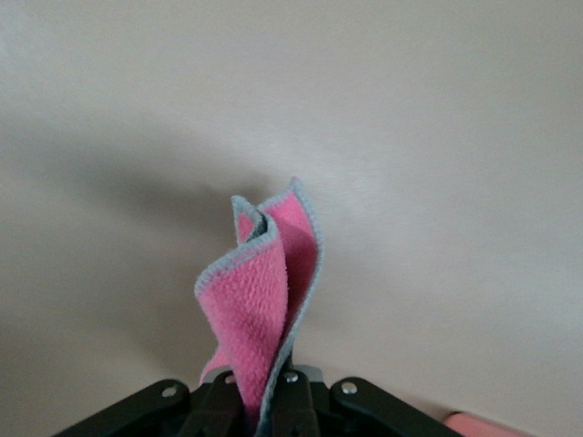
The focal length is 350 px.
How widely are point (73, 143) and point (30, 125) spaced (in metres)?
0.026

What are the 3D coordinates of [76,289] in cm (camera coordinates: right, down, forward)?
(-14.0, 4.5, 22.5)

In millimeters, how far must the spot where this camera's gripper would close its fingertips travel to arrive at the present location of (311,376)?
40

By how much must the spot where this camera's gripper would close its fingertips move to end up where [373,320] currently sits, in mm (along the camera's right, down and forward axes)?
(68, 12, 87)

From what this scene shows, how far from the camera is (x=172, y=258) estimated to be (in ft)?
0.756

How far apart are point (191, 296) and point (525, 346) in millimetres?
251

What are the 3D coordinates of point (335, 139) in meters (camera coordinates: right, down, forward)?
(0.028, -0.053, 0.234)

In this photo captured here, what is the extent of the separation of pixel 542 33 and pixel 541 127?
0.210ft

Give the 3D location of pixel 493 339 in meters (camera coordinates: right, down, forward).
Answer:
(0.150, 0.090, 0.263)

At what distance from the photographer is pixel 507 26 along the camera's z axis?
0.781ft

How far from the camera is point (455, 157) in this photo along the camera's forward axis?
0.244 metres

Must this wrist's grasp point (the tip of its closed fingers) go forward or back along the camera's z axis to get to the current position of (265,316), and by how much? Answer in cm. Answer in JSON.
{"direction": "back", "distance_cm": 3.5}

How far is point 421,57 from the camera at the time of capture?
234mm

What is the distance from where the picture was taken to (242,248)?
127 mm

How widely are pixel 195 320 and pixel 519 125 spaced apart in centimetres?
26.3

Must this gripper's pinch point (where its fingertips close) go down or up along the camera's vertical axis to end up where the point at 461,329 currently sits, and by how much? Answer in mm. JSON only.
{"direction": "down", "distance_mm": 21}

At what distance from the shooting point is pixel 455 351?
0.854 ft

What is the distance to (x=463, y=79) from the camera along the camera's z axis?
0.239 m

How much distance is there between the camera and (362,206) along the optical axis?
0.241 metres

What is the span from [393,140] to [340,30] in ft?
0.259

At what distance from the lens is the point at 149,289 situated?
23.1 centimetres
